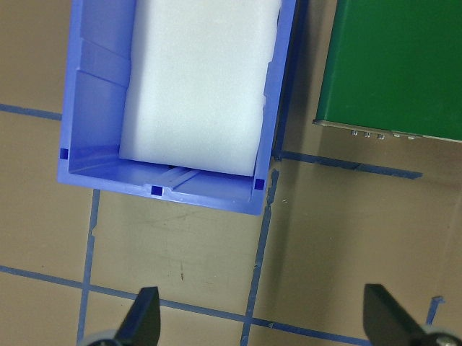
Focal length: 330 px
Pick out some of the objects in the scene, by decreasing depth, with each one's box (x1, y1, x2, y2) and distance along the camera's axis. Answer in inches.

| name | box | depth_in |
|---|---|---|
| white foam block | [120, 0, 281, 176] | 16.1 |
| blue plastic bin | [58, 0, 296, 215] | 13.7 |
| green metal box | [314, 0, 462, 141] | 13.6 |

